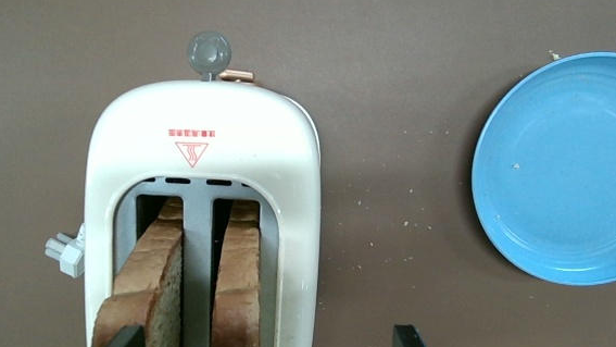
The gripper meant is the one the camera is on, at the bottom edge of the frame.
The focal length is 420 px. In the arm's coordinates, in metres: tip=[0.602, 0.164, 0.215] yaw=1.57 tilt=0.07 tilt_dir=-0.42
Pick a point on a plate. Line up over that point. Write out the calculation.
Plate: at (557, 162)
Spot straight below the gripper: (281, 274)
Gap right in the image: about 0.234 m
Gap up in the image: about 0.037 m
Image right, in the arm's axes = (cos(yaw), sin(yaw)) = (cos(1.57), sin(1.57)) = (0.001, 1.000)
Image up, in the arm's axes = (-sin(yaw), cos(yaw)) = (-1.000, 0.001)
Move = gap right * image right + gap up * image up = 0.234 * (0.001, 1.000) + 0.037 * (-1.000, 0.001) = (-0.037, 0.234) m
Target = tip + move = (0.602, 0.164) + (-0.037, 0.234) = (0.565, 0.398) m
Distance to move = sqrt((-0.037)^2 + 0.234^2) = 0.237 m
Lined up to begin with (within 0.02 m)? 0.237 >= 0.02, so no
